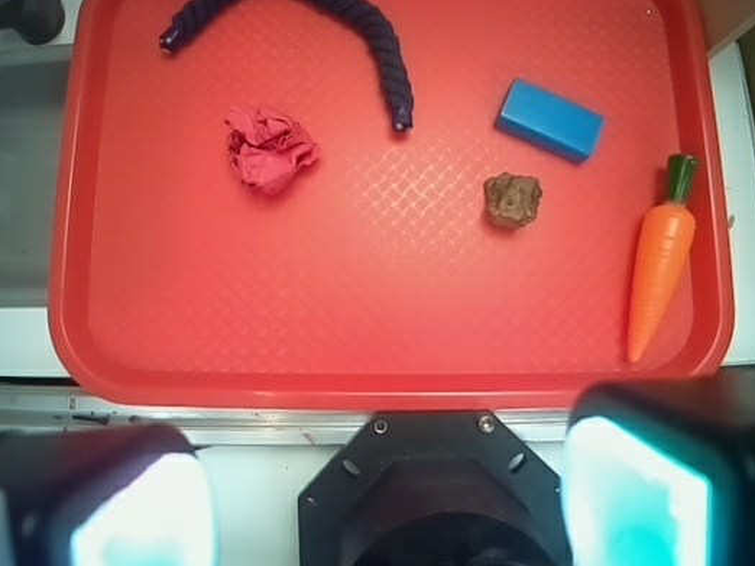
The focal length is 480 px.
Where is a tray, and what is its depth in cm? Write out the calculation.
Position in the image: (385, 340)
Endpoints: (61, 171), (719, 171)
Size in the image = 719 − 61 = 658 px
Real size ≈ 40.4 cm
Depth = focal length × real size ÷ size in the image = 480 × 40.4 ÷ 658 = 29.5 cm
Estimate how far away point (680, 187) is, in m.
0.282
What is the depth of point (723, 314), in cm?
27.7
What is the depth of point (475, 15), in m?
0.311
